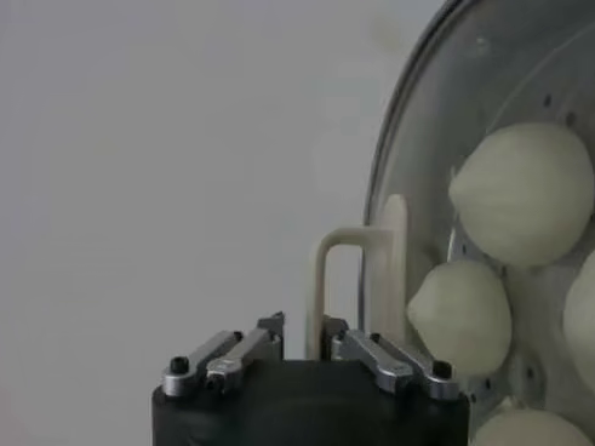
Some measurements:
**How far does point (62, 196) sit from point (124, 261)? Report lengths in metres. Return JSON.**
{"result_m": 0.106}

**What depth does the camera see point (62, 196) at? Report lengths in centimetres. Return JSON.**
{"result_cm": 46.9}

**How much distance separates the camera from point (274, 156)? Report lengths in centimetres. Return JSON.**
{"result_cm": 48.5}

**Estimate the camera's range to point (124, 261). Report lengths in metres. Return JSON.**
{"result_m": 0.492}

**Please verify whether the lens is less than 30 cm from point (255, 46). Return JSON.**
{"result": false}

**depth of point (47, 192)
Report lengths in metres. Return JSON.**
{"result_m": 0.467}

